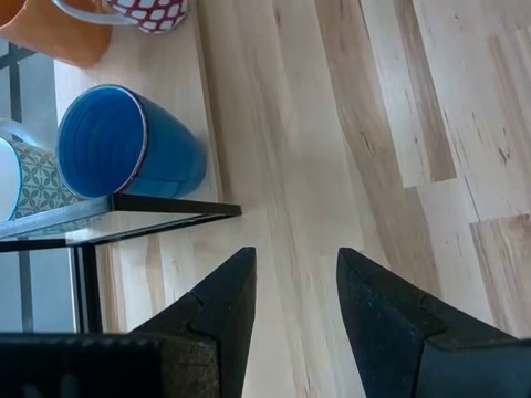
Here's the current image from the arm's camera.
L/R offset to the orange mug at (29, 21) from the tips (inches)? Left: 9.0 in
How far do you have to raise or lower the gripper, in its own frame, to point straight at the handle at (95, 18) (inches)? Up: 4.0 in
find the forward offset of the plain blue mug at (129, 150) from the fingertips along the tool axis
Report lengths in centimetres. 21.6 cm
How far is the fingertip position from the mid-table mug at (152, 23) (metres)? 0.342 m
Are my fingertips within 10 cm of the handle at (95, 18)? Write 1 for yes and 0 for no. 0
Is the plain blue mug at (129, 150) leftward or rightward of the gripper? Left
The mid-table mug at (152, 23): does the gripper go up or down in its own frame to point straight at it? Up
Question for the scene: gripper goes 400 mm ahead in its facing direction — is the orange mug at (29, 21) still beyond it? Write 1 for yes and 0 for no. 0
